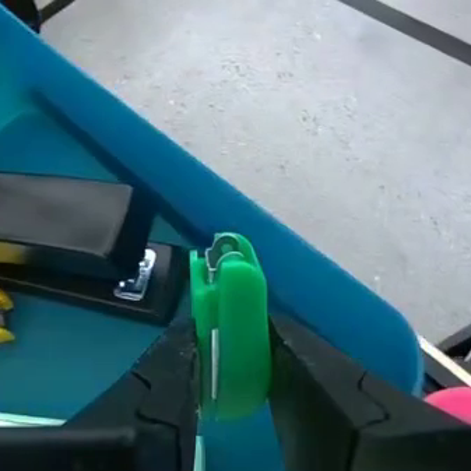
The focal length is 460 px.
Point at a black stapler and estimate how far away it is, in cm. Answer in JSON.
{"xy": [4, 231], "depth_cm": 16.1}
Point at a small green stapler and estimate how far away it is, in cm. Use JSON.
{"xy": [229, 315], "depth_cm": 8.7}
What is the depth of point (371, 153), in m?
1.154
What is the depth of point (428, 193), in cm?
108.9
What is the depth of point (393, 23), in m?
1.312
